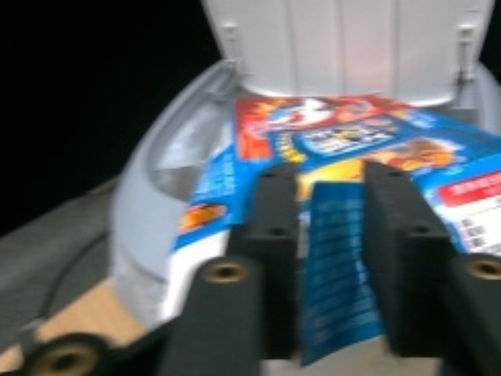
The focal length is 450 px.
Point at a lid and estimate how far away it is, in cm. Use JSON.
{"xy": [348, 3], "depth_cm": 25.5}
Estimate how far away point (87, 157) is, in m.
1.549
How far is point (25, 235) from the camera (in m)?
1.544
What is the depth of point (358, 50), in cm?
26.9
